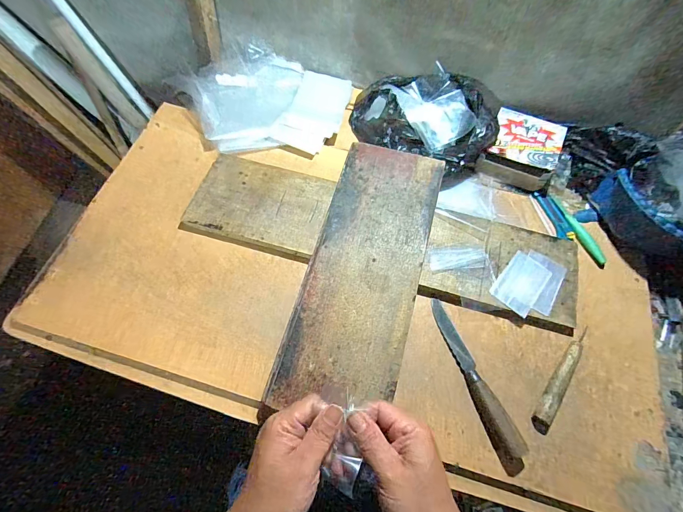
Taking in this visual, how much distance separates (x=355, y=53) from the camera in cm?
71.5

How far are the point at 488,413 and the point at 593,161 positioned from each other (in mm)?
534

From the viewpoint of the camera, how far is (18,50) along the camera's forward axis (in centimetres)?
98.7

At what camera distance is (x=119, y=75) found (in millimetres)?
1008

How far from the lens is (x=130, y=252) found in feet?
1.952

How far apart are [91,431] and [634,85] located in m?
1.068

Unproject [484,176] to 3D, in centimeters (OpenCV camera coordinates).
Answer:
(29.8, -16.6, 69.0)

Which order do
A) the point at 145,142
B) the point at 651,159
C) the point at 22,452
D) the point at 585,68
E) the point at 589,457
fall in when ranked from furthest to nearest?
the point at 145,142
the point at 585,68
the point at 651,159
the point at 589,457
the point at 22,452

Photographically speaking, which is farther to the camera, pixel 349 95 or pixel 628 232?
pixel 349 95

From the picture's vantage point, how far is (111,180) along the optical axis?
2.153 ft

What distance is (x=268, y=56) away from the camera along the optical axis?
0.789 m

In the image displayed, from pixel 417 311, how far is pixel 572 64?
0.529m

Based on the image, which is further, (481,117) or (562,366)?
(481,117)

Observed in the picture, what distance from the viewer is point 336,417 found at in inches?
12.06

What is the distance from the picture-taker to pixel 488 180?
2.247 ft

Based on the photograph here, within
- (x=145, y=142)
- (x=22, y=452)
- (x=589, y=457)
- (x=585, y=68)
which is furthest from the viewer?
(x=145, y=142)

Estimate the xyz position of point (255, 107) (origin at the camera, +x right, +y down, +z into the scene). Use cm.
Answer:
(-18.8, -32.5, 72.4)

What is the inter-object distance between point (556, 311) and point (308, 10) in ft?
2.428

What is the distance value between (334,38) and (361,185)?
35.2cm

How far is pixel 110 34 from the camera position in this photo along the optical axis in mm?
911

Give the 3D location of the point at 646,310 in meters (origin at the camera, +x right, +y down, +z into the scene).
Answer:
(0.546, 0.097, 0.592)

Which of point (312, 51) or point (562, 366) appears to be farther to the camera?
point (312, 51)

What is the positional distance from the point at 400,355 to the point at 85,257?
56.8 centimetres
